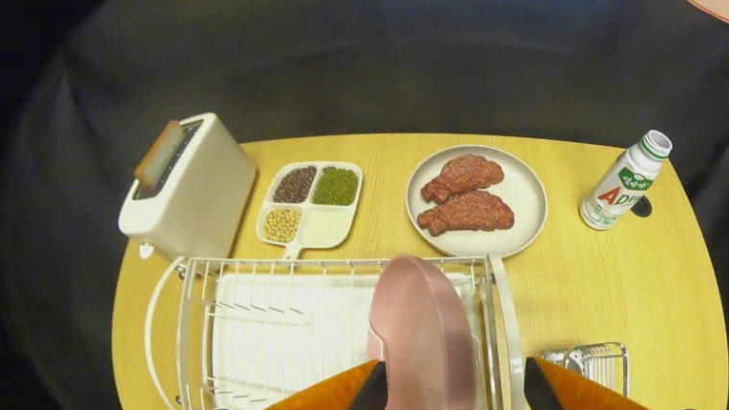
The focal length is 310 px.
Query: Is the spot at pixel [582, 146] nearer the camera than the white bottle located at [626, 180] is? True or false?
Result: False.
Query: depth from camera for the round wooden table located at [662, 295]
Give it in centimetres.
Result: 27.4
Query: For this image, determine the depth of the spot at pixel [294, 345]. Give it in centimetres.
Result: 35.7
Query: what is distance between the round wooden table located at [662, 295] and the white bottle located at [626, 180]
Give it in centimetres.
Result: 21.8
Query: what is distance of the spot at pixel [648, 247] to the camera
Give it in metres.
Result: 0.328
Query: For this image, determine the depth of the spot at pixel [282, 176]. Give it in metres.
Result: 0.541
